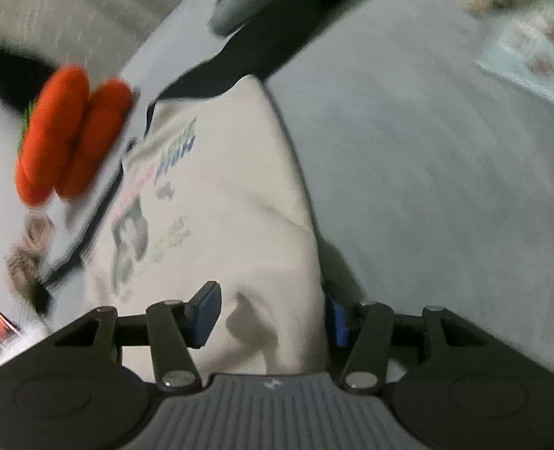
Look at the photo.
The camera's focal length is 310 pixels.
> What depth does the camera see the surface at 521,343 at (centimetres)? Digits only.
8.5
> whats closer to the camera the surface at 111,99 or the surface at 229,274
surface at 229,274
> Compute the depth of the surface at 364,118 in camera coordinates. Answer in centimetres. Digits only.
18.0
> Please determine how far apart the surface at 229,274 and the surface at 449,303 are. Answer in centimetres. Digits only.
11.8
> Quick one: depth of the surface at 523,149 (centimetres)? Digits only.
10.7
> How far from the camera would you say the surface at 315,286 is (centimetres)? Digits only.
12.7
